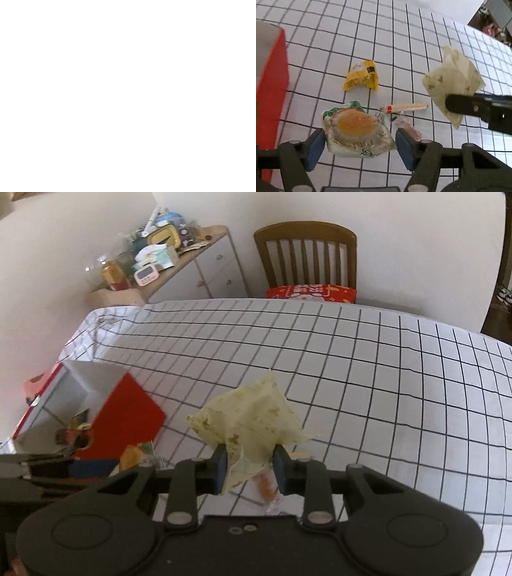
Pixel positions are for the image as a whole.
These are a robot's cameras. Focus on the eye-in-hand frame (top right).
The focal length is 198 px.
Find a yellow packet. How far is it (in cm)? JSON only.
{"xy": [362, 78], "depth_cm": 28.8}
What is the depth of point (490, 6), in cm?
229.4
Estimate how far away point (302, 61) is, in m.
0.316
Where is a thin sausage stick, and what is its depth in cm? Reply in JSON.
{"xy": [405, 107], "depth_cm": 30.4}
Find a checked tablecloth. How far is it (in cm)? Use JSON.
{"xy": [389, 28], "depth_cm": 41.0}
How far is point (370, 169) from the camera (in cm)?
24.8
